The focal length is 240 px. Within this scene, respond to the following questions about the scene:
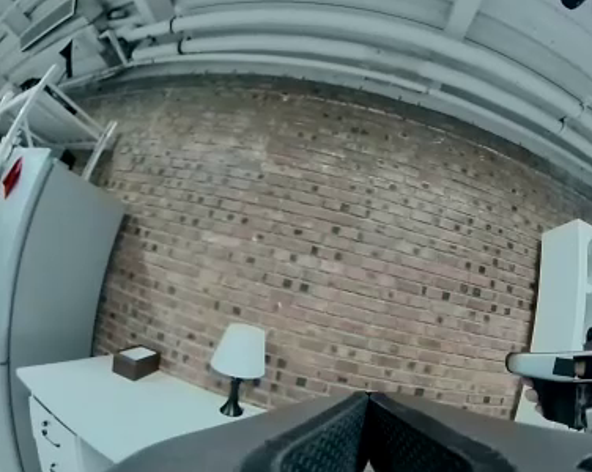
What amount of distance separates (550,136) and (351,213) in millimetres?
1400

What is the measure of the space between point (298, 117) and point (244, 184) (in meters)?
0.502

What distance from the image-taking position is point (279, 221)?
3.837ft

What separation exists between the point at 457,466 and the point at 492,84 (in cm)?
163.0

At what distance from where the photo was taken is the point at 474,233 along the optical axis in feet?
3.259

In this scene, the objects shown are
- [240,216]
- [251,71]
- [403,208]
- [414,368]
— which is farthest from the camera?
[251,71]

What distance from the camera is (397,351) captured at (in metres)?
0.892

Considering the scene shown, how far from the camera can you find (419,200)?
1.094m

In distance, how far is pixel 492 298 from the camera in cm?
87.5

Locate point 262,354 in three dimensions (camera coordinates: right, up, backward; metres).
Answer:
(-0.151, -0.457, -0.880)

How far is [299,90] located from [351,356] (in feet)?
5.037

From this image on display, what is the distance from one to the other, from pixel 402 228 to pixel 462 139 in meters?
0.755

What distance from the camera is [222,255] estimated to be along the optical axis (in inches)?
45.88

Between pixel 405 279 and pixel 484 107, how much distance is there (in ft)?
3.754

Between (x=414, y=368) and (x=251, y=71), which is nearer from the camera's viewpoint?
(x=414, y=368)

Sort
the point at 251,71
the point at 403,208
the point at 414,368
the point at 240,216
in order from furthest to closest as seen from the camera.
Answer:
the point at 251,71 > the point at 240,216 > the point at 403,208 > the point at 414,368

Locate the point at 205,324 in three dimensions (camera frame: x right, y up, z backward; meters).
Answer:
(-0.437, -0.397, -1.079)

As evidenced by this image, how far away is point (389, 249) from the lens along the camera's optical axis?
3.412 feet

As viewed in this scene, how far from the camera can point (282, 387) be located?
93.4 centimetres

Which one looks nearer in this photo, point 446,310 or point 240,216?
point 446,310

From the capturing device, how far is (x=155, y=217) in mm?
1304

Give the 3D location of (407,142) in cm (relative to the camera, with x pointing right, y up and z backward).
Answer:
(58.9, 54.9, -121.2)
